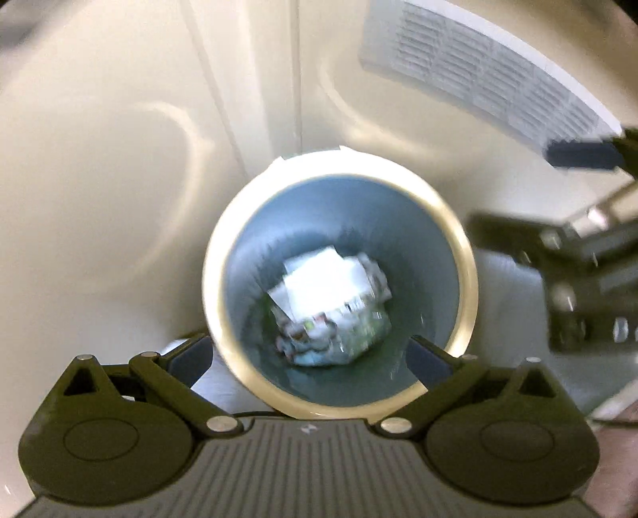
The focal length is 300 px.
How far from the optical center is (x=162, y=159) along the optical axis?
7.84 inches

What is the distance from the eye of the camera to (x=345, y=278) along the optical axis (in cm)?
49.2

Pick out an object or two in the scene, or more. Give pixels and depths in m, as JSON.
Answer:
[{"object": "cream wall", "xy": [100, 167], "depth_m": 0.140}, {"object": "round bin", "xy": [465, 255], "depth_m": 0.290}]

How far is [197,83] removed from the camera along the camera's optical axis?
19.4cm

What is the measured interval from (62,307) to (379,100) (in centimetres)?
32.0

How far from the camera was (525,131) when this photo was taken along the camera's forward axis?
0.201m

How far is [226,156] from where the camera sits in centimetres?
30.0

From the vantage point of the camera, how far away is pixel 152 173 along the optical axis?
19.4 cm

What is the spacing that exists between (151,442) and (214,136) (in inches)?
10.76

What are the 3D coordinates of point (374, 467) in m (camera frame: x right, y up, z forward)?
(0.012, -0.038, 0.046)

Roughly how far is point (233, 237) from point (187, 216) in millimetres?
52

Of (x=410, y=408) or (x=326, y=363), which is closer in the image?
(x=410, y=408)

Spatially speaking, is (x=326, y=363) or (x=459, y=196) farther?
(x=326, y=363)

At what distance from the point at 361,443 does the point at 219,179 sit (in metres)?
0.306

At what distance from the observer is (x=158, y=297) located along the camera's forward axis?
0.880ft

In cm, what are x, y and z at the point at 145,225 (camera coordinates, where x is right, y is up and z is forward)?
(-13.4, 3.2, 21.1)

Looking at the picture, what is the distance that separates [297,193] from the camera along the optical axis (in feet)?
1.133

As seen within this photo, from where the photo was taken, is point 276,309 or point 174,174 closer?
point 174,174
